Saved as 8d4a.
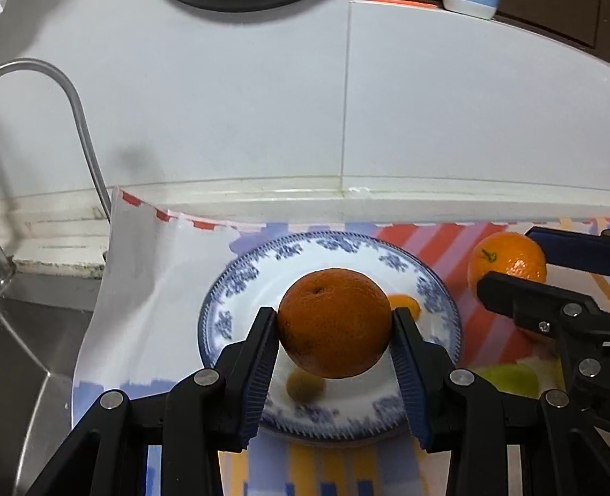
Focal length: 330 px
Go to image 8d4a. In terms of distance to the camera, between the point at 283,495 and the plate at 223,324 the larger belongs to the plate at 223,324.
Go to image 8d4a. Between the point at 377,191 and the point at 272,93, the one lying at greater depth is the point at 377,191.
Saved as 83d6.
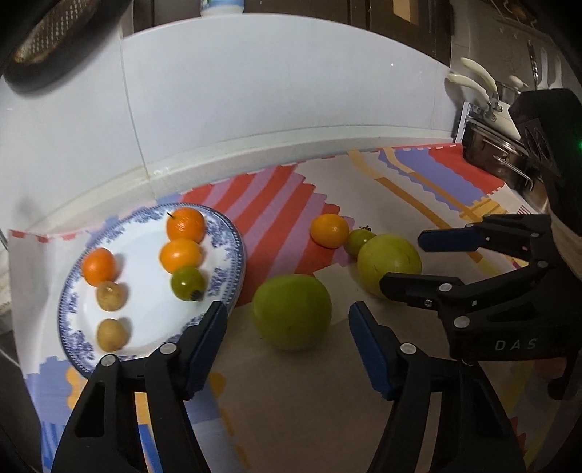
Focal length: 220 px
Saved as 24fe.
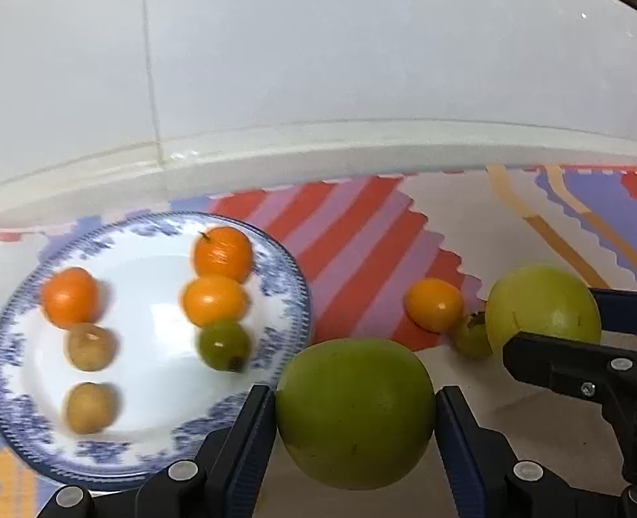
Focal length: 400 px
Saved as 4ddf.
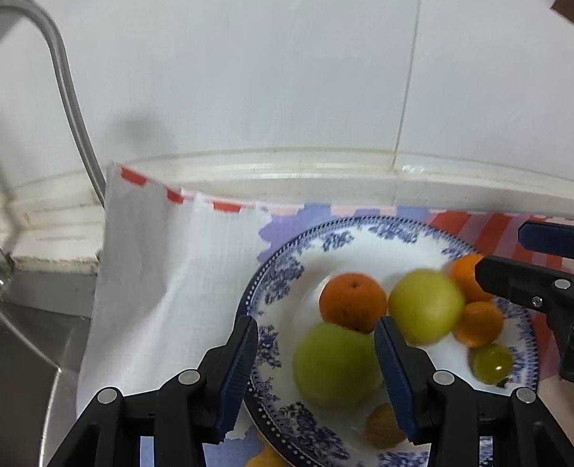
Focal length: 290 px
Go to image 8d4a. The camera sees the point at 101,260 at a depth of 34.9cm.
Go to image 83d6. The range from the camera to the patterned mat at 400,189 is 29.4cm.
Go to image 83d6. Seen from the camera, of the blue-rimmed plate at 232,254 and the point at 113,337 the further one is the blue-rimmed plate at 232,254.
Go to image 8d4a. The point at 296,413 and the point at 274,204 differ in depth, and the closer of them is the point at 296,413.
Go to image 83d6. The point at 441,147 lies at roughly 43.0cm from the camera.
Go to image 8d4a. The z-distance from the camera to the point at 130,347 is 26.0cm.
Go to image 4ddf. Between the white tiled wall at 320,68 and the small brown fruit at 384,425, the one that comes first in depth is the small brown fruit.
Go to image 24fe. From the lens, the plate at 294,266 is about 25.8cm away.
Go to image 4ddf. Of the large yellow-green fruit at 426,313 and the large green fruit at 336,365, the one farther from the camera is the large yellow-green fruit.
